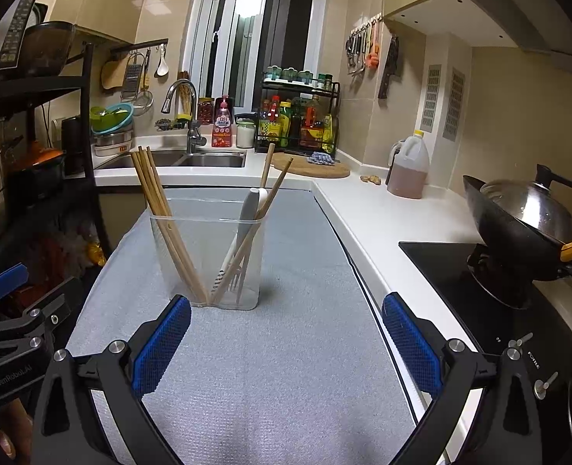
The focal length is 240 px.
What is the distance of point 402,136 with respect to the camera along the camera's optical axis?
835mm

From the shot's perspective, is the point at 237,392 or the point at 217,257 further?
the point at 217,257

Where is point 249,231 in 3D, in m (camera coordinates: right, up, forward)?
(-0.044, 0.002, 0.283)

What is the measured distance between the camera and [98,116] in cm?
76.8

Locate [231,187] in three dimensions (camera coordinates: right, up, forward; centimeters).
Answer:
(-17.9, 14.7, 75.9)

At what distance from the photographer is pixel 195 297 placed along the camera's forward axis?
0.329 meters

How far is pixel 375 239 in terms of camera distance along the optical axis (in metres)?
0.470

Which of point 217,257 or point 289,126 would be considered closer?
point 217,257

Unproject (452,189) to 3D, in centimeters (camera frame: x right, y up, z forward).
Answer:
(69.2, 17.8, 79.9)

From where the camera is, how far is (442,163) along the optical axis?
766 millimetres

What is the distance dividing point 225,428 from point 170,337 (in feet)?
0.624

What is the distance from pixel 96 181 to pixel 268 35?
1172 millimetres

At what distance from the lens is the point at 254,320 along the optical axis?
0.328m

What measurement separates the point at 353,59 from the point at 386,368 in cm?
119.4

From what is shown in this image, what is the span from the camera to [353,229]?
49.5 centimetres

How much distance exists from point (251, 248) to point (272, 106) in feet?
3.140

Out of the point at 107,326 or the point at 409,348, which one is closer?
the point at 409,348

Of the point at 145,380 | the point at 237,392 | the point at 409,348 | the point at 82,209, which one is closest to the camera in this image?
the point at 145,380

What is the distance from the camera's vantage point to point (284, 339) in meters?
0.303

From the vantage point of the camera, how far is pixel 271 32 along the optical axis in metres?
0.997

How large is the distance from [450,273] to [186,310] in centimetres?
45.8

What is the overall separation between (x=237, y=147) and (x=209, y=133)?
0.633ft

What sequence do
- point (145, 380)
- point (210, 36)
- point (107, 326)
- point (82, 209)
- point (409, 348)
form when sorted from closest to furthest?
1. point (145, 380)
2. point (409, 348)
3. point (107, 326)
4. point (82, 209)
5. point (210, 36)
